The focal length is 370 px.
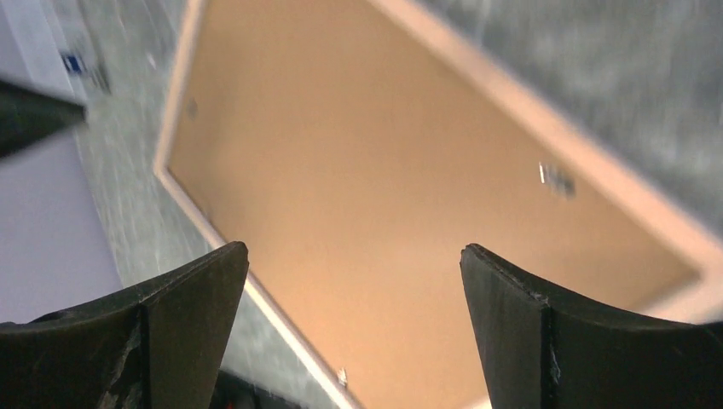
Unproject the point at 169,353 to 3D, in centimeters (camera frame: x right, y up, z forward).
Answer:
(-4.9, -3.7, 9.1)

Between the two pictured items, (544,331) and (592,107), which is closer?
(544,331)

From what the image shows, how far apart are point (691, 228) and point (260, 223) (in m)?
0.341

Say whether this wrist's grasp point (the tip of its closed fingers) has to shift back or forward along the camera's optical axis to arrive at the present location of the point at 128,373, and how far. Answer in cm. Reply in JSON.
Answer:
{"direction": "back", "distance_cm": 7.3}

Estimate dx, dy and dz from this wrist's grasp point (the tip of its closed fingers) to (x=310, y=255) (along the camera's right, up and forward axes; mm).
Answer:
(-49, -31, 206)

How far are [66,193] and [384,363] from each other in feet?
2.097

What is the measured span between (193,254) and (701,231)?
0.518 metres

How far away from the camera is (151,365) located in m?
0.083

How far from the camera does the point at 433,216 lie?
27.7 cm

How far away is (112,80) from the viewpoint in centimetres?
50.1

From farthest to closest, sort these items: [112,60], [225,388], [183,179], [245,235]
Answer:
1. [225,388]
2. [112,60]
3. [183,179]
4. [245,235]

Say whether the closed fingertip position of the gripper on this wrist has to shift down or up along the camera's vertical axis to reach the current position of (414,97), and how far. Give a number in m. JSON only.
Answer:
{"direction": "up", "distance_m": 0.093}

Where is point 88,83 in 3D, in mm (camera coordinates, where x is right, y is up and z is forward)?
(-376, 161, 491)

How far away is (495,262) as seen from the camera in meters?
0.114

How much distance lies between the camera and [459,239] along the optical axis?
27.0 cm

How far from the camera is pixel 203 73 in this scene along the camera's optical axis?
372mm

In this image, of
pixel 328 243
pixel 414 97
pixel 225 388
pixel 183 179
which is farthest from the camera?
pixel 225 388

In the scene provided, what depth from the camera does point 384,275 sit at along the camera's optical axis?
0.314 meters

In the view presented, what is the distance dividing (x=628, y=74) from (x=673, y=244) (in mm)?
95

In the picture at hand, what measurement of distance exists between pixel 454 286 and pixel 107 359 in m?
0.244

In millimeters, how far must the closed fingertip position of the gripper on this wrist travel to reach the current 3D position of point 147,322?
80

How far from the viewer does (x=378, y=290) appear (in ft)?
1.053

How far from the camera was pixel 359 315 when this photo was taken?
1.118 ft

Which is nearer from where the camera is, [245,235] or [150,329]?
[150,329]

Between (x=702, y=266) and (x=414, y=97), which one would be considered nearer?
(x=702, y=266)

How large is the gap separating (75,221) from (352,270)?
0.595 meters

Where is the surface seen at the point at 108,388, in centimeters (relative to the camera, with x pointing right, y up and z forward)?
(-5.0, -3.6, 7.0)
